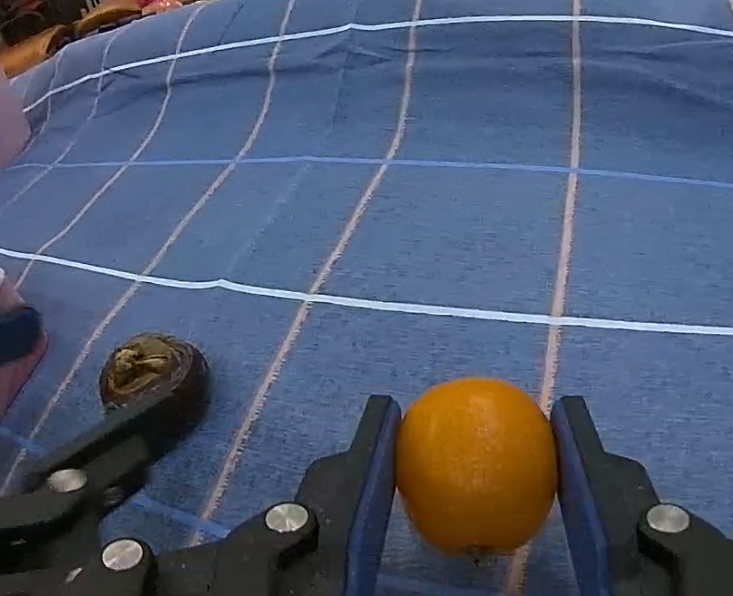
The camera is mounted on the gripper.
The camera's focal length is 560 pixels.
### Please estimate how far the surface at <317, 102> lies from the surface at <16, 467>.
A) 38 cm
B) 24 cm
B)

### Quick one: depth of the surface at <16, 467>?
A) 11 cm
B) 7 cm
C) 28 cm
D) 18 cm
D)

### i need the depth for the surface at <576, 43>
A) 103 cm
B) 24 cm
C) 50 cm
B)

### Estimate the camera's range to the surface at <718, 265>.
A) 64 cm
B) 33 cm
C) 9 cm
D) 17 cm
D)

